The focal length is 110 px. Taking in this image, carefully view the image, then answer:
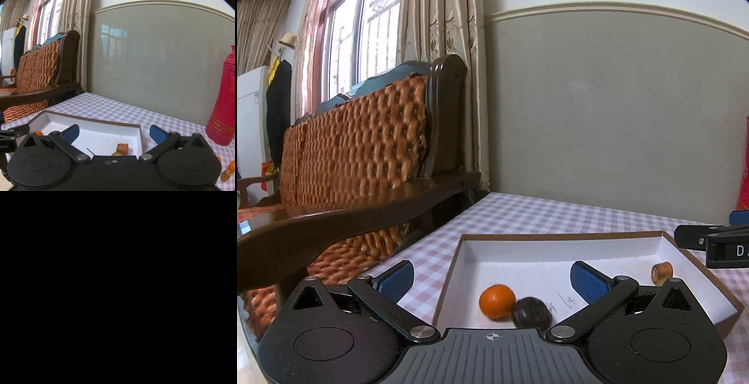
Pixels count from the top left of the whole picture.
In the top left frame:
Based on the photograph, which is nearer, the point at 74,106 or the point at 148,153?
the point at 148,153

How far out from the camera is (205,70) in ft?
1.096

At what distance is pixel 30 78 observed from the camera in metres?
0.795

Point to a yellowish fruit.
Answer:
(117, 154)

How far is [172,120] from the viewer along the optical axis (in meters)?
0.413

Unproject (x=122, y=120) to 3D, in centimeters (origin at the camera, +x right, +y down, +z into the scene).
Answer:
(2.8, 7.7, 41.0)

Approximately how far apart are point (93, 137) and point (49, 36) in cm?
146.6

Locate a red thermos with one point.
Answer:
(224, 102)

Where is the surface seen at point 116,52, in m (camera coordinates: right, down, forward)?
(0.008, -0.255, 0.552)

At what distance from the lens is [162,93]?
477 mm

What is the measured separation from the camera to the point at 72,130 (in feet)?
0.352

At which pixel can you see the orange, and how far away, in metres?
(38, 133), 0.233 metres

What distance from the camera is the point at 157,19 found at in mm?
383

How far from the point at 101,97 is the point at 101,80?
11.3cm

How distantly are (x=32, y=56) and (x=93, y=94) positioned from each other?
87.6 centimetres

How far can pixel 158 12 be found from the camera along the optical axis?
1.196 feet

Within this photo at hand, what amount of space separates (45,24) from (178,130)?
2.281 m

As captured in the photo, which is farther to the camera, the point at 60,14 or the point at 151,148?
the point at 60,14

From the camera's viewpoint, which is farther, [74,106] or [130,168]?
[74,106]

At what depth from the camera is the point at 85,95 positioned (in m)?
0.623
